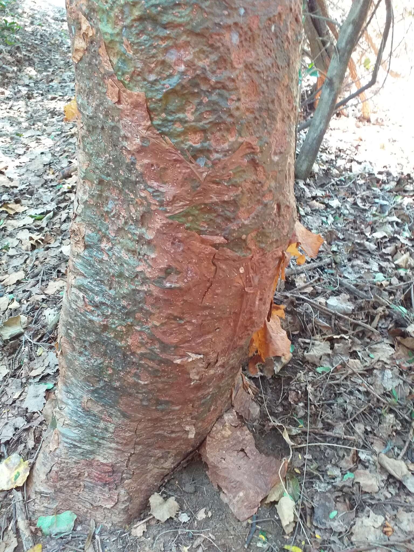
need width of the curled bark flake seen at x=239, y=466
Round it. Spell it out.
Four inches.
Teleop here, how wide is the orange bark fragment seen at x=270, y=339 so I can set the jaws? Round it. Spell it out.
Three inches.
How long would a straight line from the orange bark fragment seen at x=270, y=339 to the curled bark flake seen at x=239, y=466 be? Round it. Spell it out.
Seven inches.
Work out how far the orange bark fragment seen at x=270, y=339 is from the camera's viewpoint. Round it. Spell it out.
Twenty-five inches.
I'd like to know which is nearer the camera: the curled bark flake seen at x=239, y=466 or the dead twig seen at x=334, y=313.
The curled bark flake.
